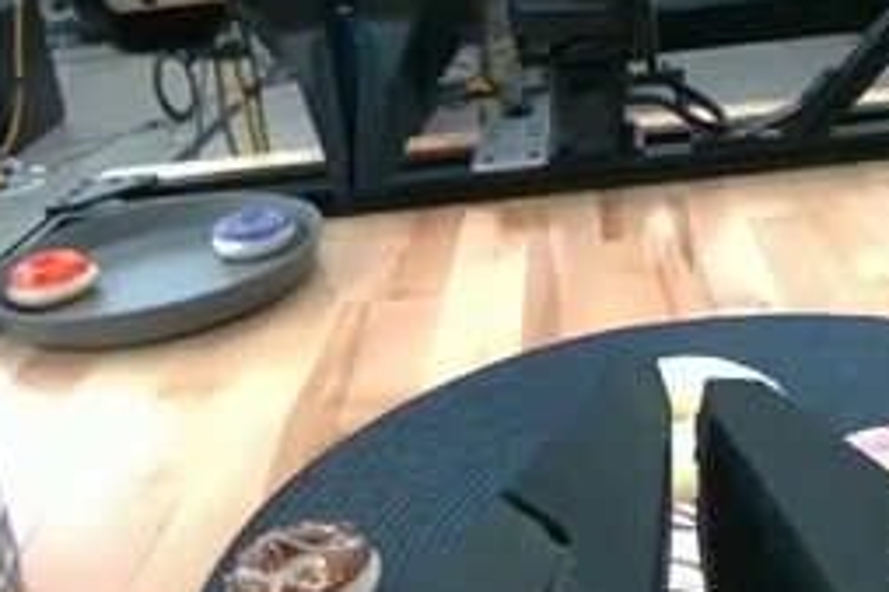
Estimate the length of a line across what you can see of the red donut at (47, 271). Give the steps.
Physical size ≈ 5.1 cm
Opposite edges: (5, 280), (92, 280)
Apparent size = 92 - 5 = 87 px
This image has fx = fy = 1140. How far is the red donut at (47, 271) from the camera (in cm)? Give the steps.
Distance = focal length · physical size / apparent size = 1140 · 5.1 / 87 = 66.8 cm
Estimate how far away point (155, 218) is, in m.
0.744
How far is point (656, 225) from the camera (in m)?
0.695
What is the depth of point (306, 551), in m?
0.394
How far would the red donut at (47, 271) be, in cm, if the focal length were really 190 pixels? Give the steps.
Distance = focal length · physical size / apparent size = 190 · 5.1 / 87 = 11.1 cm
